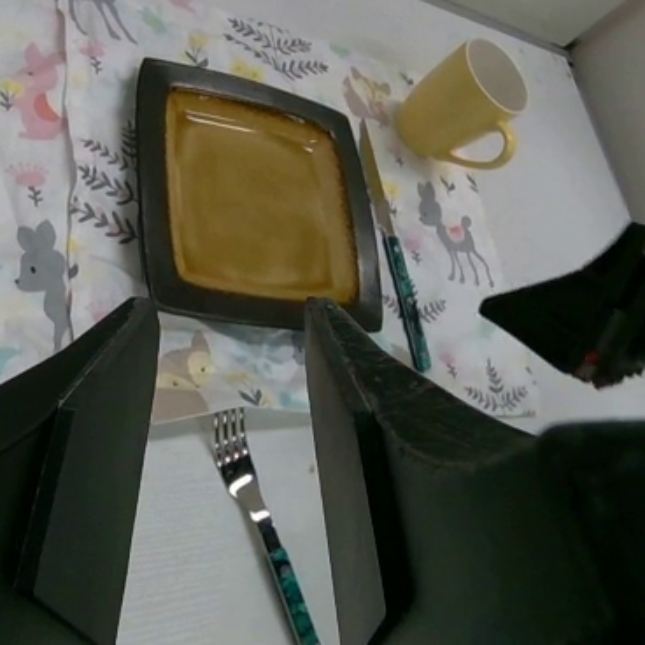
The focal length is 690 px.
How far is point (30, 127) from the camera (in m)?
0.437
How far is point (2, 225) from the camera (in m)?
0.401
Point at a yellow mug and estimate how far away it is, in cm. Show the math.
Position in the image: (460, 99)
Edges: (426, 159), (517, 67)
Size in pixels = √((517 - 426)² + (159 - 67)²) = 129 px
Actual size ≈ 11.6 cm
Distance = focal length · actual size / size in pixels = 690 · 11.6 / 129 = 62.0 cm
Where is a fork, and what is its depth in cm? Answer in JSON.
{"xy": [253, 505], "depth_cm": 41.9}
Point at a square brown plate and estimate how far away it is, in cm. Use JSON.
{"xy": [258, 198], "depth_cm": 51.5}
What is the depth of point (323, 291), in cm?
51.0
